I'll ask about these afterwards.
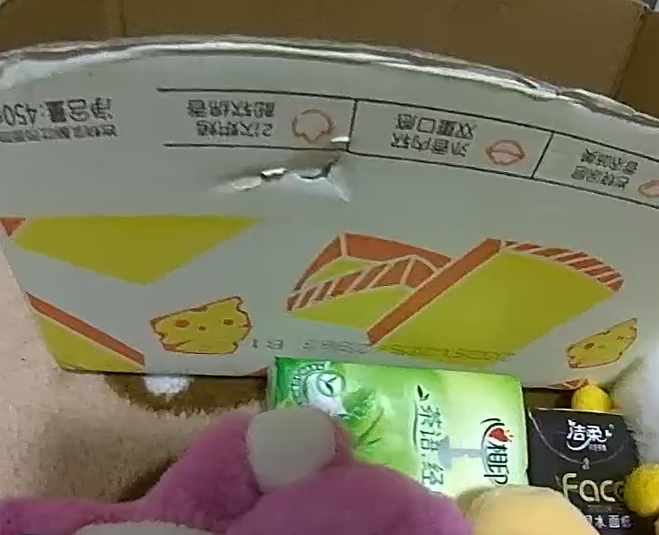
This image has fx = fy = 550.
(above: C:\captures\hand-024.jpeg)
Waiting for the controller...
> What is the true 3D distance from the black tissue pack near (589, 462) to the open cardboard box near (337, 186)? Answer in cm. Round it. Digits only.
12
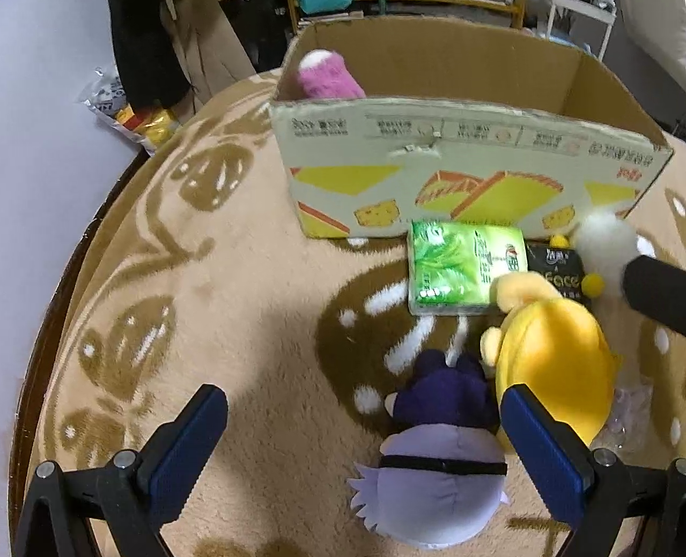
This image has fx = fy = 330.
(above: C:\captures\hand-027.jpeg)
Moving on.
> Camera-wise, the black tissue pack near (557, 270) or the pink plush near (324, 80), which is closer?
pink plush
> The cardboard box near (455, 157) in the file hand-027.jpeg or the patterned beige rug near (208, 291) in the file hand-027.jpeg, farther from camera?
patterned beige rug
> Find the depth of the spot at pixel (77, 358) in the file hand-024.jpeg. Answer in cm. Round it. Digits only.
16
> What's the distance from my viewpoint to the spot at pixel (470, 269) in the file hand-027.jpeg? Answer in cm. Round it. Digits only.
18
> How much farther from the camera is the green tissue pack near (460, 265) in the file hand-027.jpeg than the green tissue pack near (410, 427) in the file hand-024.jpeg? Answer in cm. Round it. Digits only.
4
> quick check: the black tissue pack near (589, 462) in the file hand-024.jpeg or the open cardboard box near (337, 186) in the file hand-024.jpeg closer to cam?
open cardboard box
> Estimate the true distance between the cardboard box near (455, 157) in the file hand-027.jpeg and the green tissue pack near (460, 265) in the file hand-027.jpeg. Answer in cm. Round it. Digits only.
6
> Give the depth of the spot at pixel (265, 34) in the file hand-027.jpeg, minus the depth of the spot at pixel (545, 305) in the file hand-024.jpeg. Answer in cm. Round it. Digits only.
69
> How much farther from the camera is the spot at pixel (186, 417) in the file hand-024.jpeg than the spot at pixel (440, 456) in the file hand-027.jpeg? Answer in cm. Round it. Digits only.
4
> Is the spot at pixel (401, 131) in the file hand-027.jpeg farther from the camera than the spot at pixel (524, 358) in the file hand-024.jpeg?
No.
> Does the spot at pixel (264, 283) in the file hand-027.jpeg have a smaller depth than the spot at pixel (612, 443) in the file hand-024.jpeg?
No.
